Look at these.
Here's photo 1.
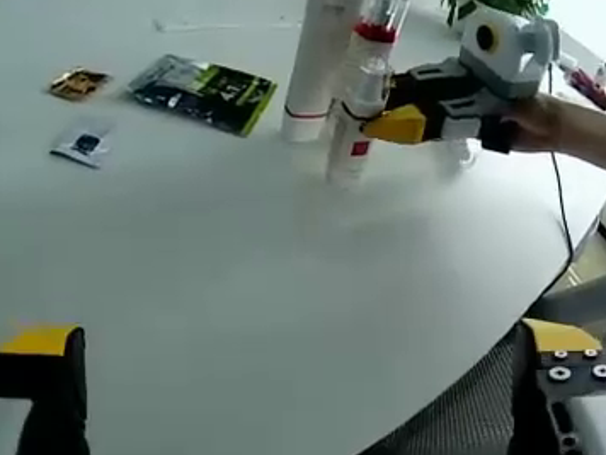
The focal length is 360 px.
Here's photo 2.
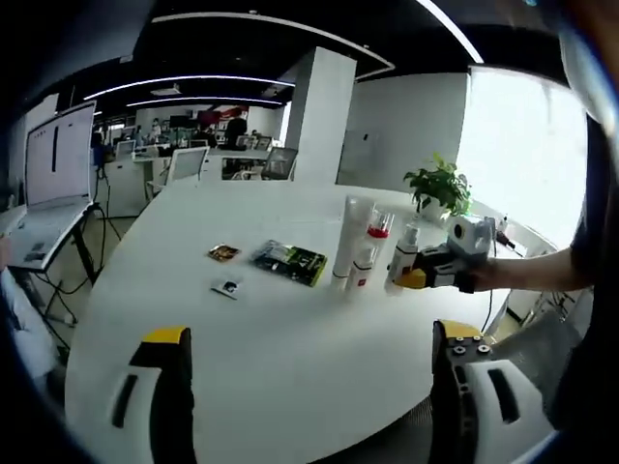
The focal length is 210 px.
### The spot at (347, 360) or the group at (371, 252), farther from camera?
The group at (371, 252) is more distant.

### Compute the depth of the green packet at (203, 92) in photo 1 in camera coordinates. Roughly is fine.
Estimated at 15 in.

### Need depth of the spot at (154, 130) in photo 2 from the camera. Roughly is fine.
I'd say 143 in.

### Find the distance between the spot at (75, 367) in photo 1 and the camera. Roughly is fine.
It's about 3 in away.

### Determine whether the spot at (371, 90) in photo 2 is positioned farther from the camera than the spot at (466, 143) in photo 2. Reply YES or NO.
YES

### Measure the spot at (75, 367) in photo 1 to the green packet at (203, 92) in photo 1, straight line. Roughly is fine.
Roughly 14 in in a straight line.

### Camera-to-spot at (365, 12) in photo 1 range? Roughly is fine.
Estimated at 11 in.

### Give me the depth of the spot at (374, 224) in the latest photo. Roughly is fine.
Roughly 14 in.

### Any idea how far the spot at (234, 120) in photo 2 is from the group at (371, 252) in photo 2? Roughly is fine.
Looks like 173 in.

